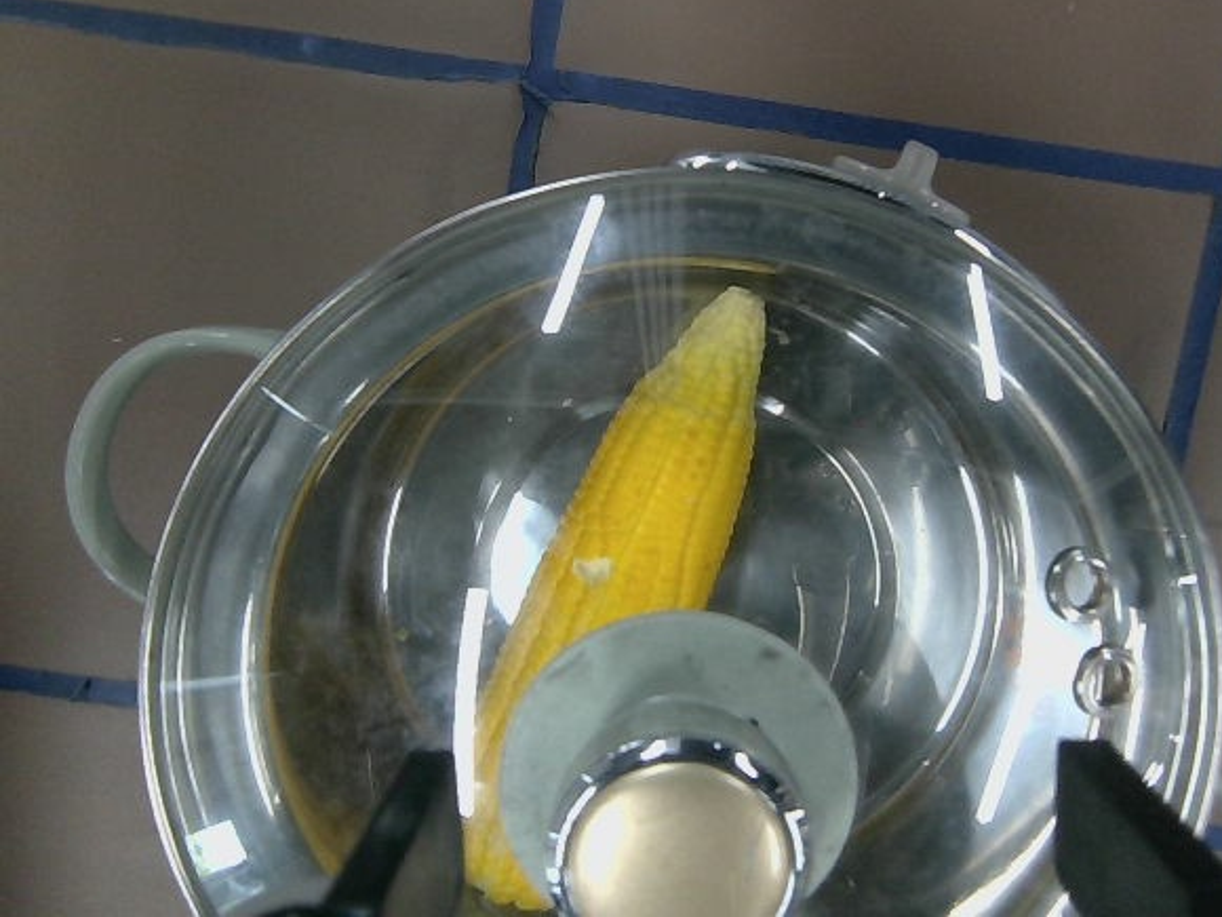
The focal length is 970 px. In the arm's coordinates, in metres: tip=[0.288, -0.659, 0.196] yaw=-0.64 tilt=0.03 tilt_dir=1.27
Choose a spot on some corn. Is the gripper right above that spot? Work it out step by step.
Corn: pixel (643, 475)
Where the gripper would land: (750, 756)
Error right in the picture ≈ -0.022 m
Error up in the picture ≈ 0.035 m
Picture right, in the arm's axes = (cos(yaw), sin(yaw)) = (cos(-0.64), sin(-0.64)) = (0.802, -0.597)
Picture up, in the arm's axes = (-sin(yaw), cos(yaw)) = (0.597, 0.802)
Move = error right * picture right + error up * picture up = -0.022 * (0.802, -0.597) + 0.035 * (0.597, 0.802) = (0.003, 0.041) m
Goal = tip + move = (0.288, -0.659) + (0.003, 0.041) = (0.291, -0.618) m
Distance to move = sqrt(0.003^2 + 0.041^2) = 0.041 m
Lined up (within 0.02 m)? 0.041 >= 0.02, so no
